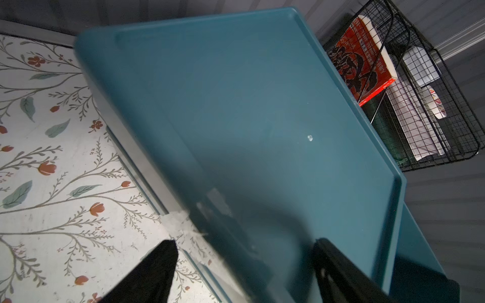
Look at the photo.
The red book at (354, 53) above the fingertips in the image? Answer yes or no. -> Yes
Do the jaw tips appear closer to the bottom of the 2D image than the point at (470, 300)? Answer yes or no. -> No
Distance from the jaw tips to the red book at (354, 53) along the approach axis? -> 12.9 in
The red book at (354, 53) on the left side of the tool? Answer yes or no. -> No
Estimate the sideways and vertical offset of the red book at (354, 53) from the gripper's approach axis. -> Right by 9.0 in / up by 3.9 in
